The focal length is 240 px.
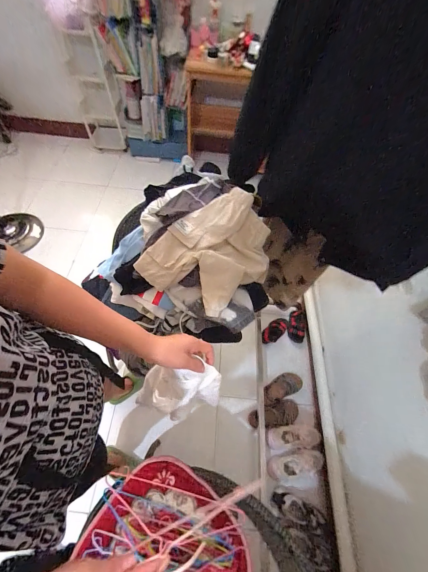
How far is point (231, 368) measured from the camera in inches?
50.13

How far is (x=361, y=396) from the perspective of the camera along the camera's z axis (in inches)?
40.50

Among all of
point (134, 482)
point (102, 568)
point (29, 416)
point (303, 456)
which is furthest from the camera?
point (303, 456)

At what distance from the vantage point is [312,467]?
1012 millimetres

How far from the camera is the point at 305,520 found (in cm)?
89.8

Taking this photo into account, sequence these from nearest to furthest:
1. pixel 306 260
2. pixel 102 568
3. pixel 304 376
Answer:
1. pixel 102 568
2. pixel 306 260
3. pixel 304 376

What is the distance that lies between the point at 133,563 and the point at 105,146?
2471 millimetres

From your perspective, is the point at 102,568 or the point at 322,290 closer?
the point at 102,568

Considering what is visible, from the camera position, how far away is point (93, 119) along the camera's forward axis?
6.359 ft

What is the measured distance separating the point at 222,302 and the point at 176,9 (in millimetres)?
1693

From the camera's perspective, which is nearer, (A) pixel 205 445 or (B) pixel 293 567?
(B) pixel 293 567

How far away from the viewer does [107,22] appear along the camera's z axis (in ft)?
4.800

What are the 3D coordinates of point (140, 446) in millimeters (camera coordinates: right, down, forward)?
(-327, 717, 1025)

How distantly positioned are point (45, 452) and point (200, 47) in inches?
76.08

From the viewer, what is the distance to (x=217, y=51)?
1338mm

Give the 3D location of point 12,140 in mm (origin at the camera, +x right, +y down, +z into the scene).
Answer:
(-1667, -1195, 1986)

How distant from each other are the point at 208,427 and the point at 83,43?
238.2cm

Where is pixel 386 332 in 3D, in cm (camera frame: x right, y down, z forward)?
(67.5, 18.5, 97.9)

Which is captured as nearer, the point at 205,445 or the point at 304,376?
the point at 205,445

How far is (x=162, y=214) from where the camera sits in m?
0.661

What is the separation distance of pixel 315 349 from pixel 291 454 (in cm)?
50.8

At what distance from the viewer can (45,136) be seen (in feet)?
6.565

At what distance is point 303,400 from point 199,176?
3.691ft
